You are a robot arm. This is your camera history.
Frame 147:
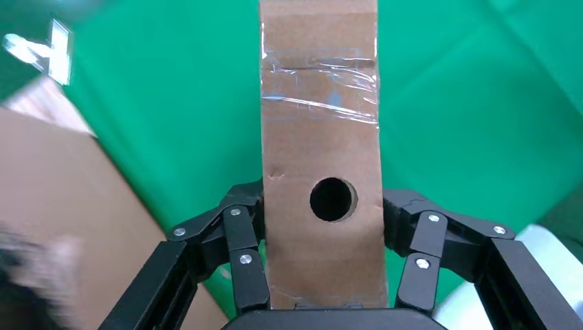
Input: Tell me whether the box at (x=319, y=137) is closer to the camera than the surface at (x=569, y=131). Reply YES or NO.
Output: YES.
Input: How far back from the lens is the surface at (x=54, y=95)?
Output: I'd estimate 37.4 cm.
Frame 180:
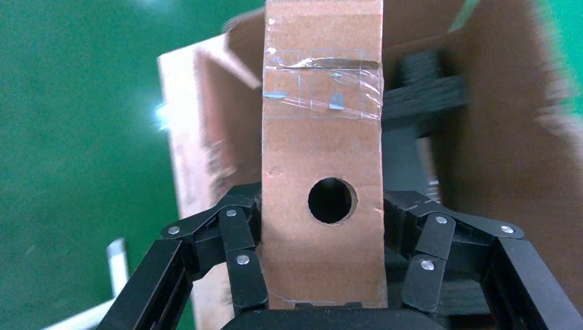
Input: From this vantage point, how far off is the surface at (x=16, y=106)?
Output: Around 56.9 cm.
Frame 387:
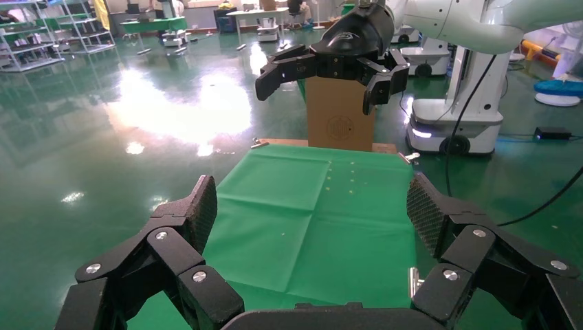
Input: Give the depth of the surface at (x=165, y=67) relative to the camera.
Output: That's 413.5 cm.
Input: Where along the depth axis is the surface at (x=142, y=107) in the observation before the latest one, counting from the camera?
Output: About 51.2 cm from the camera.
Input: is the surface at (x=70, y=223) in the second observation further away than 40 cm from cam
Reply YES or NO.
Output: YES.
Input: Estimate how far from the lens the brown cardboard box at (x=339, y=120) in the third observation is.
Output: Looks like 159.8 cm.
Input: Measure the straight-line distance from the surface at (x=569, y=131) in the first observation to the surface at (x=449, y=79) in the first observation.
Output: Straight line: 19.7 cm.
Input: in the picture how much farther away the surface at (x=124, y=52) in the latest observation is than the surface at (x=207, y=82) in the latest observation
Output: 129.1 cm more distance.
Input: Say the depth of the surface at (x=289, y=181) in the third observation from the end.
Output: Around 13.5 cm.
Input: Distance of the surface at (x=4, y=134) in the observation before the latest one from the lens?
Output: About 57.2 cm from the camera.
